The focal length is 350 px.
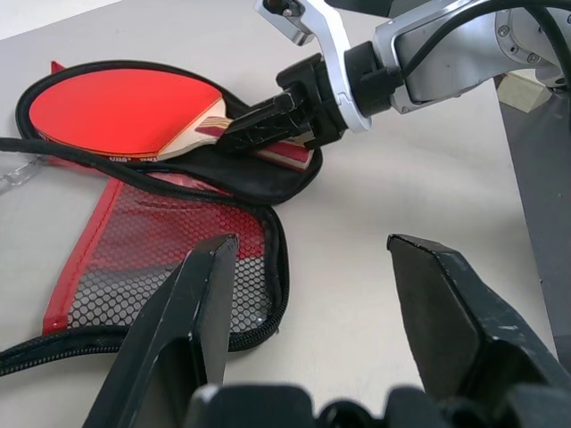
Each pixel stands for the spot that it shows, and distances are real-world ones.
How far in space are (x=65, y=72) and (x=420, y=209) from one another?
1.095ft

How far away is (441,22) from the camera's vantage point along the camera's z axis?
201mm

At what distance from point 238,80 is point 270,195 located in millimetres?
199

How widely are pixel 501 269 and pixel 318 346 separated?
153 millimetres

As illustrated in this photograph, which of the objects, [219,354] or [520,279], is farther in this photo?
[520,279]

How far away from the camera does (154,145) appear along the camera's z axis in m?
0.267

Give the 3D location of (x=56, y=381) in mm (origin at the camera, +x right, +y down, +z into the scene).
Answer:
(-101, 73, 153)

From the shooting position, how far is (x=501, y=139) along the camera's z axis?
1.231 feet

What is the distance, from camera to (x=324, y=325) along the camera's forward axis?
0.198 meters

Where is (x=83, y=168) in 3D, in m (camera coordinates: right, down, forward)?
(-0.146, -0.034, 0.252)

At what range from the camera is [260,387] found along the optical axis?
57 mm

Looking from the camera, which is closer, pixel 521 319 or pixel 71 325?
pixel 521 319

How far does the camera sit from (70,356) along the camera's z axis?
0.504ft

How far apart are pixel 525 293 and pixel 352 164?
16.2cm

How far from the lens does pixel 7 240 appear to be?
20.7cm

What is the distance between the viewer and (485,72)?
0.214 meters

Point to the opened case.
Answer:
(177, 259)

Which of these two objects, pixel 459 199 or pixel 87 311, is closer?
pixel 87 311
